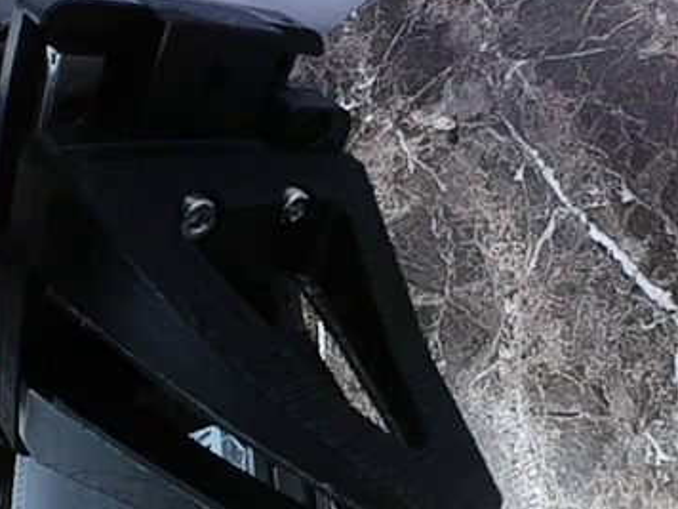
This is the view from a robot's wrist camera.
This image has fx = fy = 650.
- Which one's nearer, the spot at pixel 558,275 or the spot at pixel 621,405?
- the spot at pixel 621,405
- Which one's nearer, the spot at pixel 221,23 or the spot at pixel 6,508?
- the spot at pixel 221,23
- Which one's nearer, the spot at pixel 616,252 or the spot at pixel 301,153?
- the spot at pixel 301,153
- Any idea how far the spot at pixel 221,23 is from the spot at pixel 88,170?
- 3.5 cm
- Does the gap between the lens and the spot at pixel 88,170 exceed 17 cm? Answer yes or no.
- no
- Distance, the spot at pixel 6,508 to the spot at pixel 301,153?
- 74.3 cm
